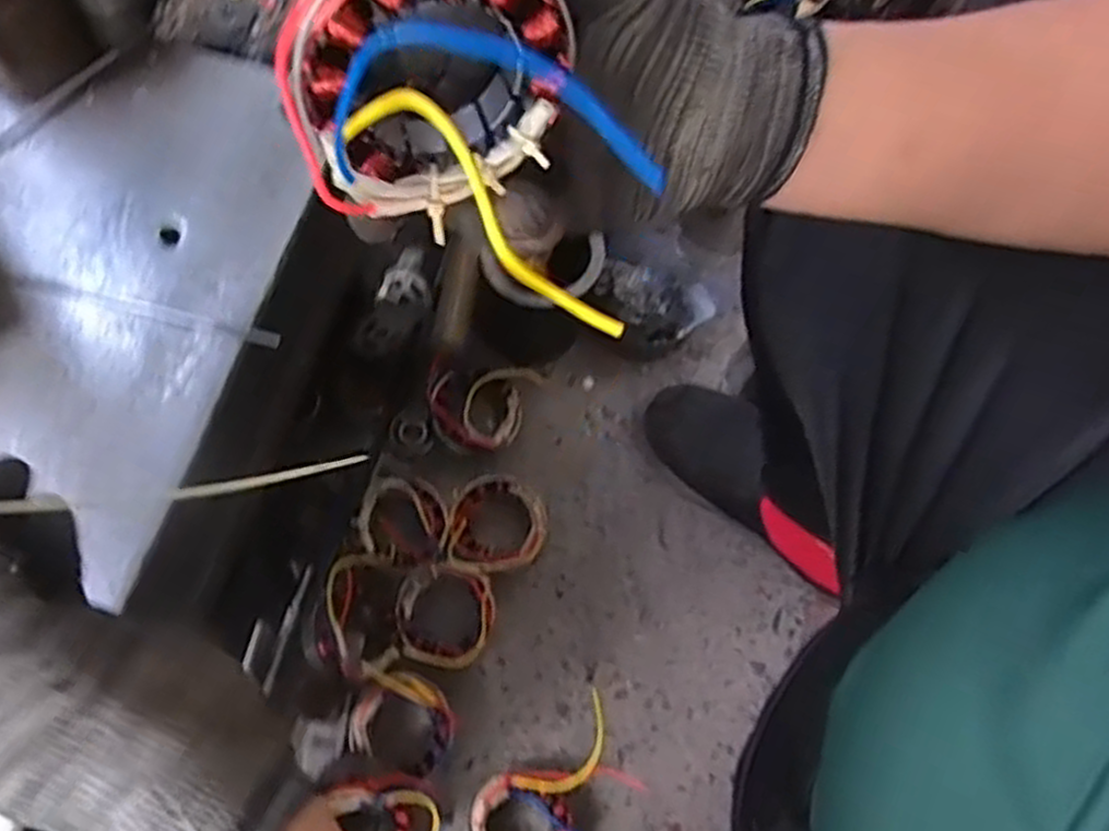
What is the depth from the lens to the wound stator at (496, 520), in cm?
80.7
